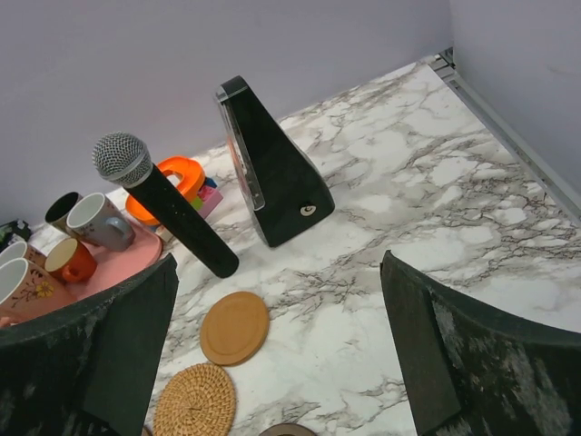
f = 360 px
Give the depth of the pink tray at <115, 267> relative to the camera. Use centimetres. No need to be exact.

~57 centimetres

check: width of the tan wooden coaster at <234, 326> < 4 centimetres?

No

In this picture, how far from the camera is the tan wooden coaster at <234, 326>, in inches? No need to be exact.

~17 inches

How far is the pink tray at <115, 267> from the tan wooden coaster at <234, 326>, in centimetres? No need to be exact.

~27 centimetres

